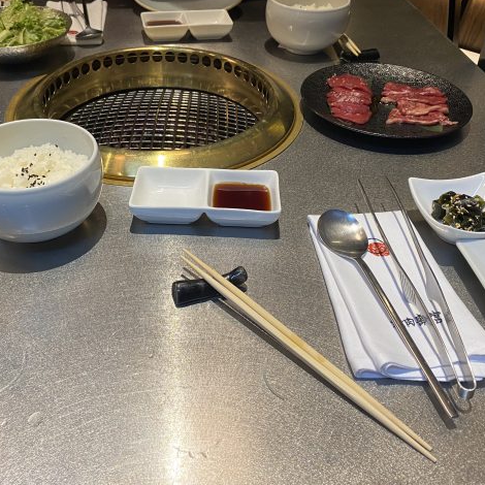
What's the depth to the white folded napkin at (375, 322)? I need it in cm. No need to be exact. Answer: about 46 centimetres
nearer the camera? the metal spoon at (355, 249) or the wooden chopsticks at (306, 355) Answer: the wooden chopsticks
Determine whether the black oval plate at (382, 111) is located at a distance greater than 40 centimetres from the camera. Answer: yes
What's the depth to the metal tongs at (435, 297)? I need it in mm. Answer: about 479 millimetres
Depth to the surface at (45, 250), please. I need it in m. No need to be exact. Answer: about 0.53 metres
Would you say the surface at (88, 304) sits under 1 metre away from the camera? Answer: yes
